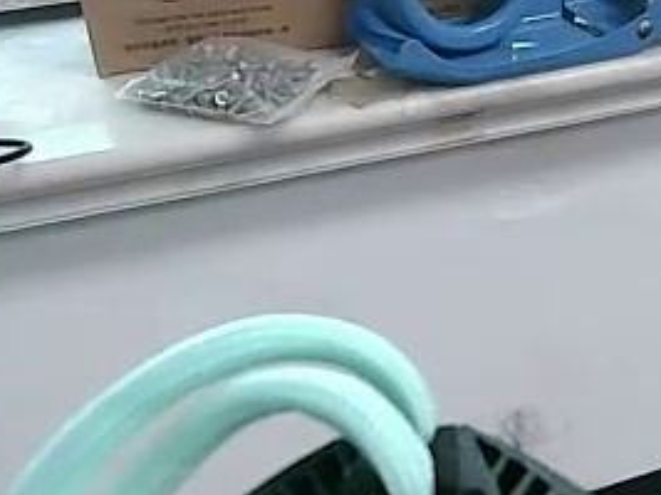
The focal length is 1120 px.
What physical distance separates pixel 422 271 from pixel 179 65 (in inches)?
5.54

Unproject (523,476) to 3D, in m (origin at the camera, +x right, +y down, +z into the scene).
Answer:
(0.021, 0.025, 0.120)

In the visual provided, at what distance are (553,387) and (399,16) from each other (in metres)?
0.21

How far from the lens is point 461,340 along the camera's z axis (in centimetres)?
54.3

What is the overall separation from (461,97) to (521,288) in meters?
0.11

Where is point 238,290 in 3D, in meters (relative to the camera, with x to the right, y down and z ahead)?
(-0.039, 0.019, 0.498)

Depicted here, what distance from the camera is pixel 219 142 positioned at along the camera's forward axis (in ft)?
1.48

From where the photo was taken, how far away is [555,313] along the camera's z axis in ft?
1.80

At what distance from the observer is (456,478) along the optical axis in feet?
0.41

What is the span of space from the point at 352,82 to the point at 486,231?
9.4 centimetres

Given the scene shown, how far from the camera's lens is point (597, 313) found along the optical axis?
55.5cm

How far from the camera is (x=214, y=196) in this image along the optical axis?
47.1 cm

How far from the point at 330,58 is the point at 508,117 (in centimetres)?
8.2

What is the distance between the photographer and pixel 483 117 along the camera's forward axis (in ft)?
1.60

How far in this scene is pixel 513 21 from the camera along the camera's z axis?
504 mm

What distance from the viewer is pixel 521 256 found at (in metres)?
0.53

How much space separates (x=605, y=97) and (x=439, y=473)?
40.3cm

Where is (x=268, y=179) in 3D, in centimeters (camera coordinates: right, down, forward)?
(-2.5, -2.8, 46.8)
